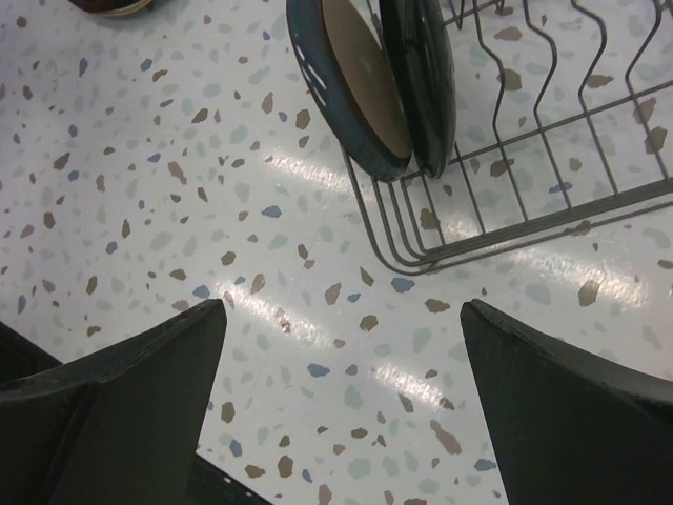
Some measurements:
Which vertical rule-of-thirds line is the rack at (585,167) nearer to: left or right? right
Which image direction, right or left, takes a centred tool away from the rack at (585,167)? left
